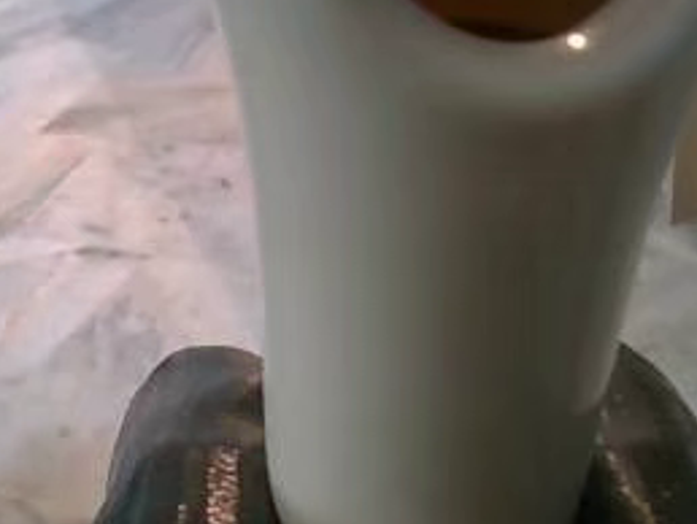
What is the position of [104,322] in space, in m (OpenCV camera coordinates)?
(-0.329, 0.082, 1.477)

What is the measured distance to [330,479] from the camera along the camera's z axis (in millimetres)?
64

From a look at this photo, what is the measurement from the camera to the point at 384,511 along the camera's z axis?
63 millimetres

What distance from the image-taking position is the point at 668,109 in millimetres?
64

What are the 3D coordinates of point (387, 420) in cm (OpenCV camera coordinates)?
(0.2, 0.9, 6.0)

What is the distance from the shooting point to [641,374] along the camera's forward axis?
8.0 cm

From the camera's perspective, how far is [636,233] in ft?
0.203

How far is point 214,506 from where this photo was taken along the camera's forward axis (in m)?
0.066

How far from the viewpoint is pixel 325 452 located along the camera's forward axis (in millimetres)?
63

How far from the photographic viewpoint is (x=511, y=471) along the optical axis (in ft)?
0.205

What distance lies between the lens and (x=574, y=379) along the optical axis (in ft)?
0.203
